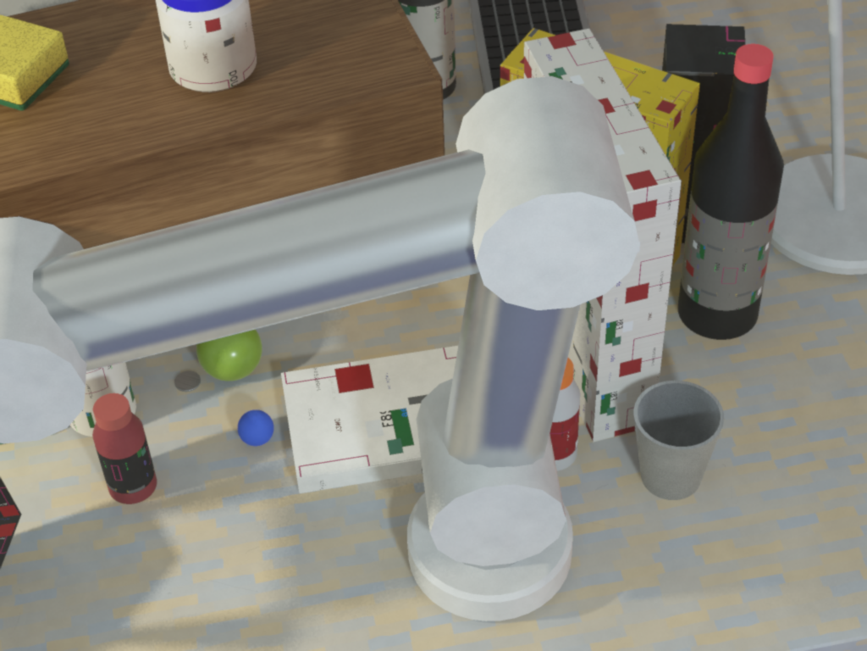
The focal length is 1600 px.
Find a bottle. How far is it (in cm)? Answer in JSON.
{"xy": [123, 450], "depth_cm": 133.3}
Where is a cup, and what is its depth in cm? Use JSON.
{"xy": [676, 426], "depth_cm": 138.1}
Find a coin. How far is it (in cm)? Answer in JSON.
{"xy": [187, 381], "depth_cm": 147.7}
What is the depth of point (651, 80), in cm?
141.4
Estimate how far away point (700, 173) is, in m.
1.373
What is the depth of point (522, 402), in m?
1.137
